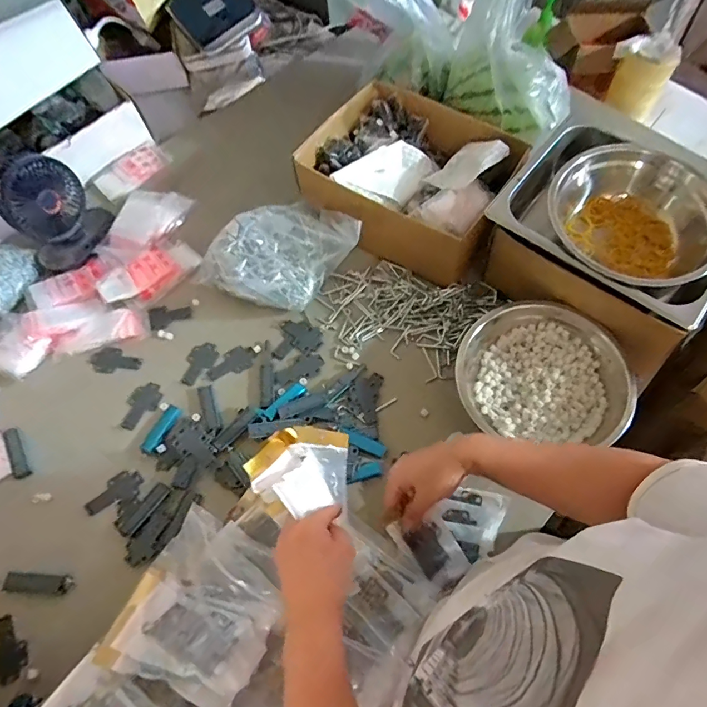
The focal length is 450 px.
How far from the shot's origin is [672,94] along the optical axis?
3.356 ft

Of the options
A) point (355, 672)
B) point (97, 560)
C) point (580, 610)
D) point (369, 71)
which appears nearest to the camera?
point (580, 610)

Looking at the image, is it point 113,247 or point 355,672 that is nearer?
point 355,672

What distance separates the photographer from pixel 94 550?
61.0cm

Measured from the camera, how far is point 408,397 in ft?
2.220

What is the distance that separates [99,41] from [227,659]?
48.05 inches

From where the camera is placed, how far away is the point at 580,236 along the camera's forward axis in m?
0.683

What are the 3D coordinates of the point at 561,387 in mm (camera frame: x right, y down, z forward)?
(315, 53, 629)

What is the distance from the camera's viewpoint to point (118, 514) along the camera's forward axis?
631mm

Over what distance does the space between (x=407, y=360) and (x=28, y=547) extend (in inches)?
22.48

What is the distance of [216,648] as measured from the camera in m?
0.415

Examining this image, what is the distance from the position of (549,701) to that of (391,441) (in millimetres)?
431

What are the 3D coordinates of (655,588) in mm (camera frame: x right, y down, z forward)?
(176, 137, 222)

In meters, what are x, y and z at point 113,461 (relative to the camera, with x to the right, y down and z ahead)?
(-0.335, 0.162, 0.678)

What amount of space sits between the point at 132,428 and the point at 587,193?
2.487 ft

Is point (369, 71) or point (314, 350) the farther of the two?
point (369, 71)

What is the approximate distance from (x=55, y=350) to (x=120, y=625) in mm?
476

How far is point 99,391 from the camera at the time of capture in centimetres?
73.8

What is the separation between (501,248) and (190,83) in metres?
0.809

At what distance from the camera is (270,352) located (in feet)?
2.411

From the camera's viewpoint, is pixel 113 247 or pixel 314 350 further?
pixel 113 247

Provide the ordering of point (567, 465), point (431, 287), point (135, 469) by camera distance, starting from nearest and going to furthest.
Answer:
1. point (567, 465)
2. point (135, 469)
3. point (431, 287)

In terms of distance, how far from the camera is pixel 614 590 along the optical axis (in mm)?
235
